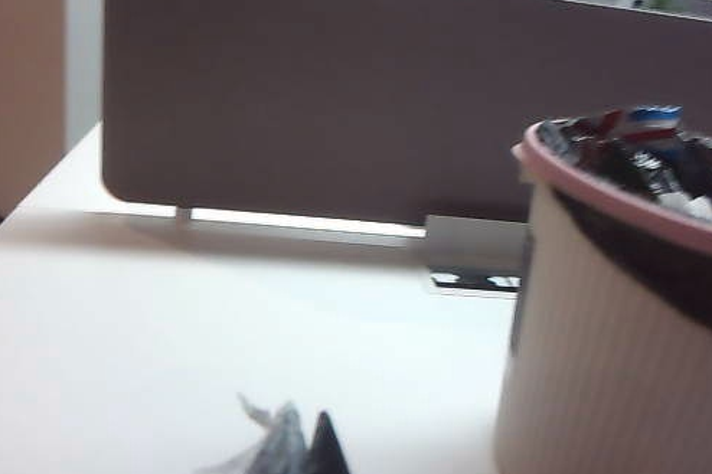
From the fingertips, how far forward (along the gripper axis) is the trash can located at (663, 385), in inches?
approx. 8.6 inches
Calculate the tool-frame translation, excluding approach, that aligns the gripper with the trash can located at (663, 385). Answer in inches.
right 7.1 inches, then down 8.7 inches
